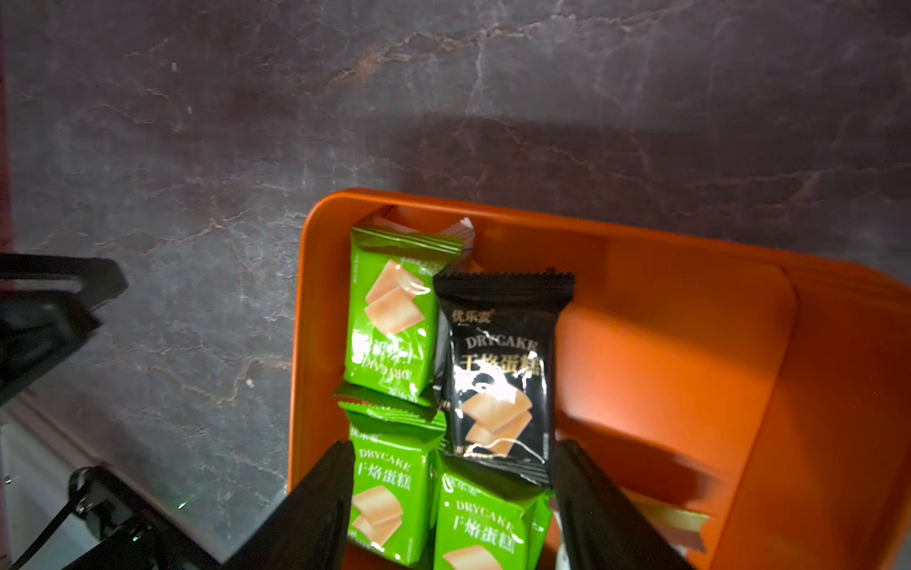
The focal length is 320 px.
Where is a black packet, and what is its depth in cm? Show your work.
Pixel: (495, 383)
Edges: (480, 462), (505, 274)
Apparent size = sqrt((505 - 480)^2 + (462 - 274)^2) = 190 px
Actual size ≈ 7.8 cm
Distance = focal length * actual size / apparent size = 320 * 7.8 / 190 = 13.1 cm
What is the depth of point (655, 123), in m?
0.130
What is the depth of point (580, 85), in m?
0.138
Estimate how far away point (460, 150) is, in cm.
16.0
